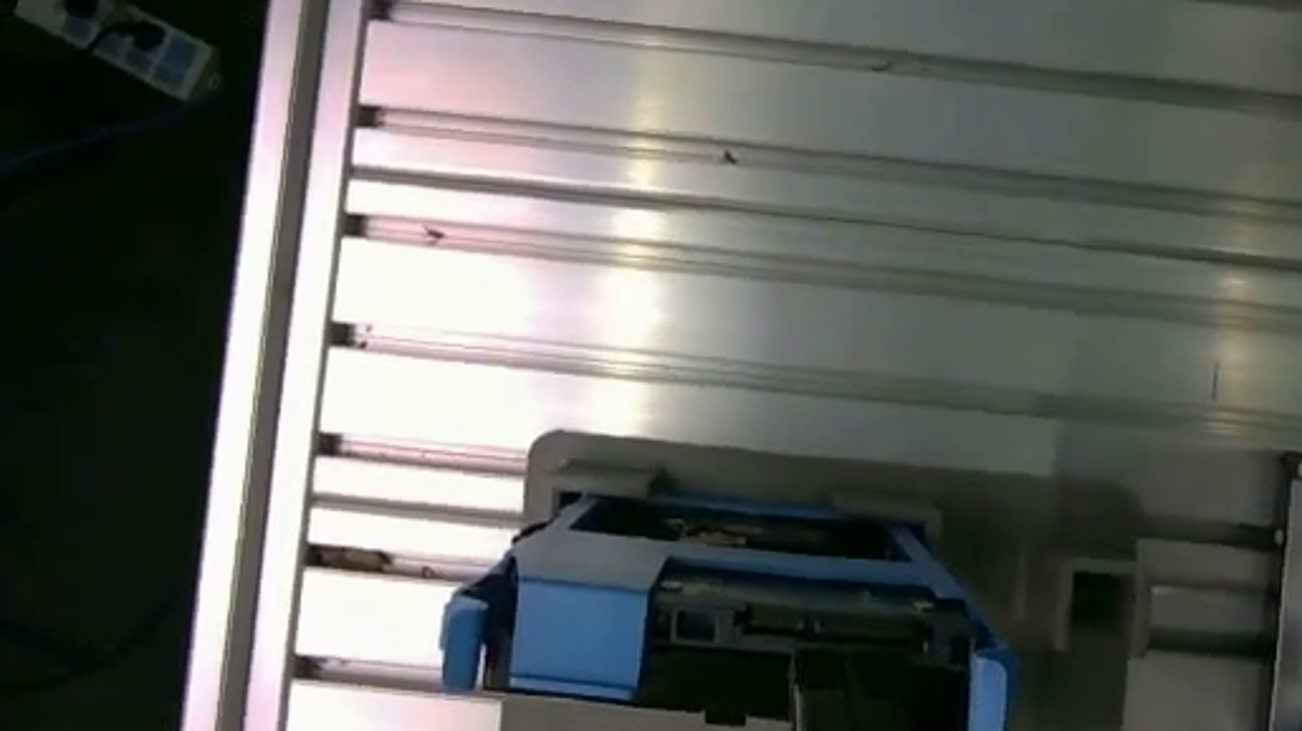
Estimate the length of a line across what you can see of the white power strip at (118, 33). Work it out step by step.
True size: about 7.3 cm
Opposite edges: (103, 62), (133, 6)
Apparent size = sqrt((133 - 103)^2 + (62 - 6)^2) = 64 px
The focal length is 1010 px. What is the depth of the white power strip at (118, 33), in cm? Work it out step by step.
Distance = focal length * true size / apparent size = 1010 * 7.3 / 64 = 115.2 cm
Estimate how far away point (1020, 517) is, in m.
0.358
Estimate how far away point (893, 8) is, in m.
0.370
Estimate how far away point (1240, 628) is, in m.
0.362
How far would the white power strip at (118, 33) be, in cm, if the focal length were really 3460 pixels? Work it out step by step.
Distance = focal length * true size / apparent size = 3460 * 7.3 / 64 = 394.7 cm
